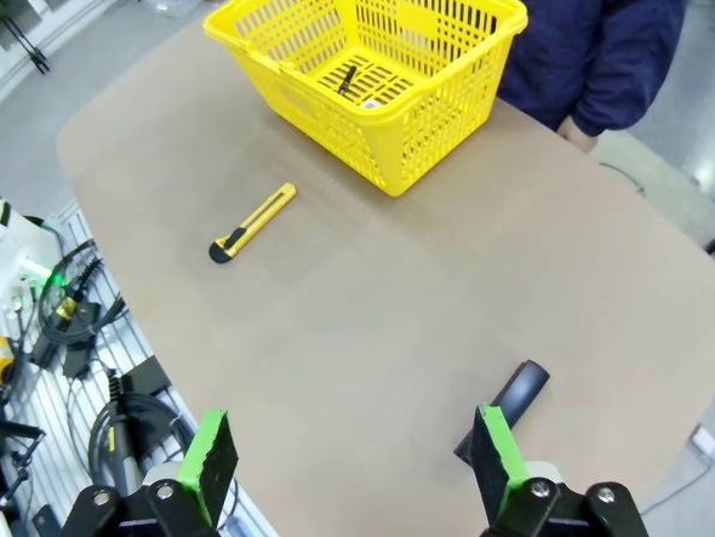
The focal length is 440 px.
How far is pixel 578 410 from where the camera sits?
408mm

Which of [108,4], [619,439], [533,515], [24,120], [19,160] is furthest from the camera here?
[108,4]

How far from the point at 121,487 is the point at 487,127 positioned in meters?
0.75

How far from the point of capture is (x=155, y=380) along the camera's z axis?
651mm

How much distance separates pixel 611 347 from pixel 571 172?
0.23m

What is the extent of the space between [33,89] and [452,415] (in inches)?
156.54

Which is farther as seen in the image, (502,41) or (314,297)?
(314,297)

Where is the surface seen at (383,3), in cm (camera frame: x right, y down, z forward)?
(4.0, -38.9, 56.7)

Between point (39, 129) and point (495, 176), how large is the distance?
10.400 ft

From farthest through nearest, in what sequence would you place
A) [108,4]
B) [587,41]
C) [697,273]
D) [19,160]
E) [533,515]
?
[108,4]
[19,160]
[587,41]
[697,273]
[533,515]

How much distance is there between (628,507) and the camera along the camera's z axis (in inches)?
3.08

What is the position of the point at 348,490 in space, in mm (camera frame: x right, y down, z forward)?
(-9, 228, 417)

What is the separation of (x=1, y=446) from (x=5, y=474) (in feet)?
0.20

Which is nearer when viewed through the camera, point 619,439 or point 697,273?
point 619,439

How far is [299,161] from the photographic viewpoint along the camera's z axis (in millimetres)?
610

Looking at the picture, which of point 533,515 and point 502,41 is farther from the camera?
point 502,41

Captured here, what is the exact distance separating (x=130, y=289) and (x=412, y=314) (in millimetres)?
395

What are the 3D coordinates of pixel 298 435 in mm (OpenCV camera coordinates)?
(-63, 180, 450)

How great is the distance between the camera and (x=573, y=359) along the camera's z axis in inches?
16.99

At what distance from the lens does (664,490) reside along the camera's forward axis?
1.03 meters

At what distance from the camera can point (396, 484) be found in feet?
1.35

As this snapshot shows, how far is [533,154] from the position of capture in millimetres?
546

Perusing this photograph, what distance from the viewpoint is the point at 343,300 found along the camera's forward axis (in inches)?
20.05
